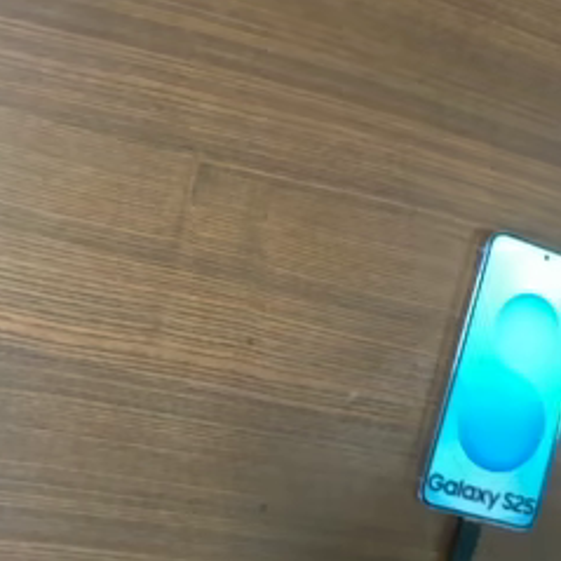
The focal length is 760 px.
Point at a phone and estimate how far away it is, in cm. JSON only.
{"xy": [512, 374], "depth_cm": 39.7}
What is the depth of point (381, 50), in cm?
38.8
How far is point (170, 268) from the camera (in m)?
0.357
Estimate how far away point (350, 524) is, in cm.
37.8
